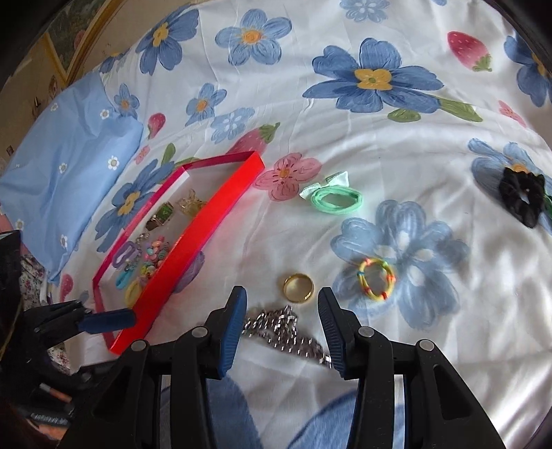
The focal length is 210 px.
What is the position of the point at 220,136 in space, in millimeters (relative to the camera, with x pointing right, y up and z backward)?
(-129, 217, -413)

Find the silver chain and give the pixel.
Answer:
(286,328)

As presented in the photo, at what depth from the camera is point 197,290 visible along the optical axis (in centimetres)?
18.2

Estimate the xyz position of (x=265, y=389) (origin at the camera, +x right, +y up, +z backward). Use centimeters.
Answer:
(-0.9, -9.5, -10.7)

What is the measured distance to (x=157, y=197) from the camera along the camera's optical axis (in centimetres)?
34.6

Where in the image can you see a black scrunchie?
(522, 194)

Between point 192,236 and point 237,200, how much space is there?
0.071 metres

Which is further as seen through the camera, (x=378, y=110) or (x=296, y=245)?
(x=378, y=110)

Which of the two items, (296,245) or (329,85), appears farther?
(329,85)

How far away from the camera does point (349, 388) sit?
0.094 meters

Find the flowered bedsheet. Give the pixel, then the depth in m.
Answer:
(345, 137), 0.233 m

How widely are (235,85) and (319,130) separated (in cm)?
32.9

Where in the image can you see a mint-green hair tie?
(336,199)

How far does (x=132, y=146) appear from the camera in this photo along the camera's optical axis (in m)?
0.582

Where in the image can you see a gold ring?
(298, 288)

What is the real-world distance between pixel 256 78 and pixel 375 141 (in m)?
0.369

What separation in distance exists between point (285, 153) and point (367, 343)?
25.1 centimetres

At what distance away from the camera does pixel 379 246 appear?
0.488 ft

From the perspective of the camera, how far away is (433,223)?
0.457 feet

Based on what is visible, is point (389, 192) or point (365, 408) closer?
point (365, 408)

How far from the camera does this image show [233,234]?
21.4 centimetres

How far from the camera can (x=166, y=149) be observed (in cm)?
47.7

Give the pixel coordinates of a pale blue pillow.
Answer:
(69, 165)
